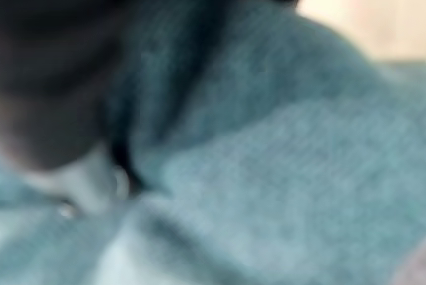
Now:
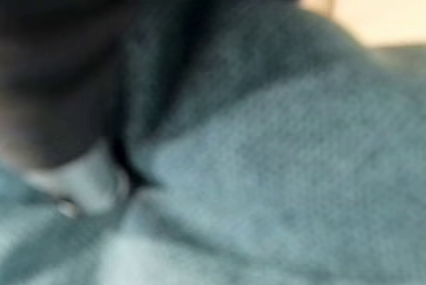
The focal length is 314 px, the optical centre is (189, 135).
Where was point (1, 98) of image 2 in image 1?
on the gripper
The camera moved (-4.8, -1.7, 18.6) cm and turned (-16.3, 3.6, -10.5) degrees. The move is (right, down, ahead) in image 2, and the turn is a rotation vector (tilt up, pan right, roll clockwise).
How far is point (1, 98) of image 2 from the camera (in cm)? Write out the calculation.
Same point in image 1: it moves with the camera, so can't triangulate
Depth ≈ 6.1 cm
